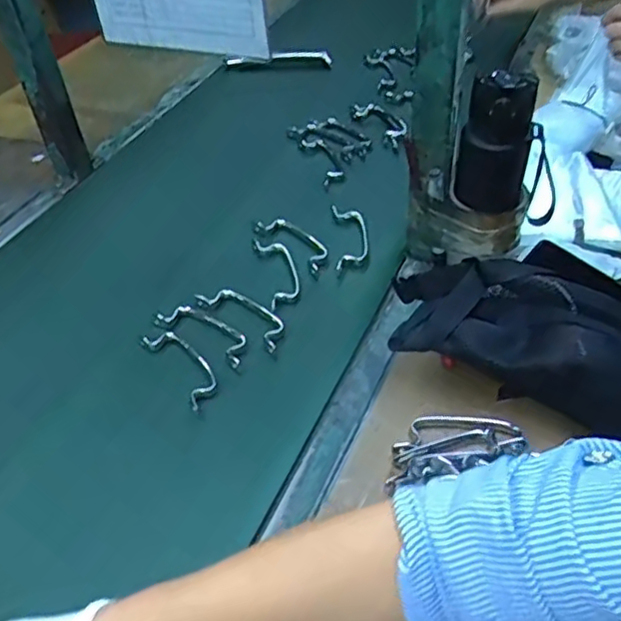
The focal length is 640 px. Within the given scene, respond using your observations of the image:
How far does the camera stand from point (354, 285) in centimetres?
77.9

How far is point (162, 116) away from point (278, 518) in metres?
0.82

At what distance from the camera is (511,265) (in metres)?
0.60

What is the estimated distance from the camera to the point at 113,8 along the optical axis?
2.323ft

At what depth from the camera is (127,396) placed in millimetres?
812

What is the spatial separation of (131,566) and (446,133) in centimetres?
66.1

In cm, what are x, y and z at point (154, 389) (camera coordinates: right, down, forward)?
(-19.5, 9.9, 79.7)

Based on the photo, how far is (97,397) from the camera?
0.82 meters

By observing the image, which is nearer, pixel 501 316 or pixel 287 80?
pixel 501 316

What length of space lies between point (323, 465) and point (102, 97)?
0.80m

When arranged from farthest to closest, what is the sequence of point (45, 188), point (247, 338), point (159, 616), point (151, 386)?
point (45, 188), point (151, 386), point (247, 338), point (159, 616)

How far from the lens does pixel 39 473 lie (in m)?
0.84

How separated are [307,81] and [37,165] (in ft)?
1.63

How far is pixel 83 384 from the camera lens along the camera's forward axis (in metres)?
0.82

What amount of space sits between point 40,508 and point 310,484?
452mm

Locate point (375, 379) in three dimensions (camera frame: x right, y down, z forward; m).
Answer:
(0.066, 0.071, 0.651)

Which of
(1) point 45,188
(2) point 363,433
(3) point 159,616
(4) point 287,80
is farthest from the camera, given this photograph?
(4) point 287,80

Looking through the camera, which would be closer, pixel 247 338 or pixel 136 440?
pixel 247 338

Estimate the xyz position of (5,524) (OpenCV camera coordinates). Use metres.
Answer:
(-0.398, 0.279, 0.835)

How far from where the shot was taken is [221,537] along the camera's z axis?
2.704 feet

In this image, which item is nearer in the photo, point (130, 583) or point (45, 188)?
point (130, 583)

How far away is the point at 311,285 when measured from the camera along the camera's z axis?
2.483 feet

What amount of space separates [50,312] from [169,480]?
0.857 feet
